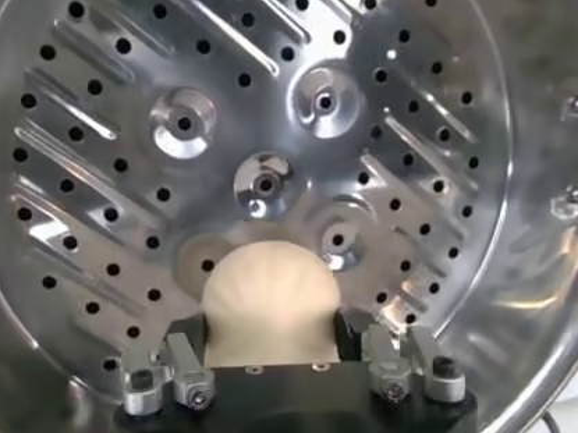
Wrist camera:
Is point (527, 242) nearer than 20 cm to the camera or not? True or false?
False
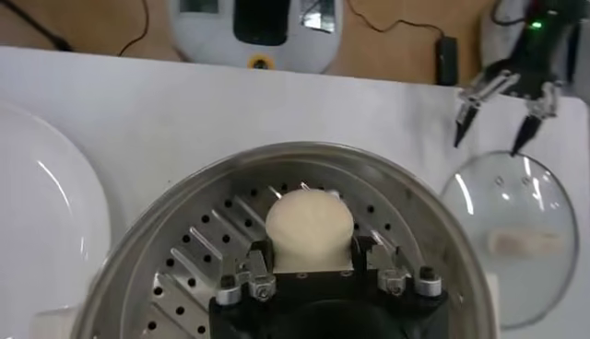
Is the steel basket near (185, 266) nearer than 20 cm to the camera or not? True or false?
False
